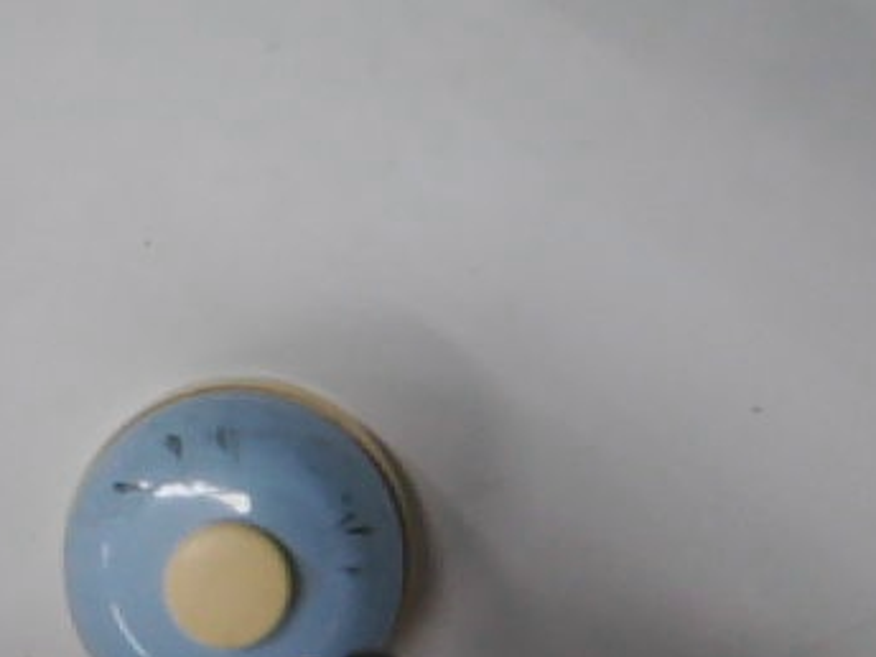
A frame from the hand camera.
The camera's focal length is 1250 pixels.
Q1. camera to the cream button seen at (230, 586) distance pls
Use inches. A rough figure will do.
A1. 8 in

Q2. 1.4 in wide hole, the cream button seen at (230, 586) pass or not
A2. yep

